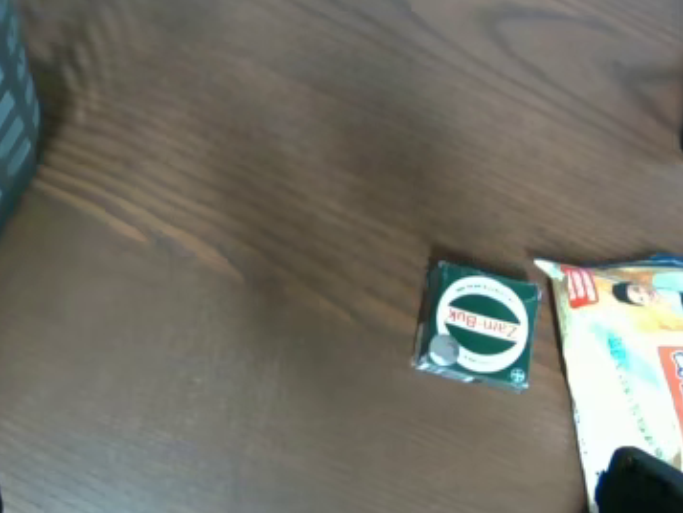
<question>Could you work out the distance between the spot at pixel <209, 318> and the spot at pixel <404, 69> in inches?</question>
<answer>Best guess: 8.7 inches.</answer>
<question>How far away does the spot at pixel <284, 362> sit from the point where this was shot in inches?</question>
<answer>14.3 inches.</answer>
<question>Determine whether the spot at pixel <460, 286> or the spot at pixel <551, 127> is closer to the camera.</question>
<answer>I'd say the spot at pixel <460, 286>.</answer>
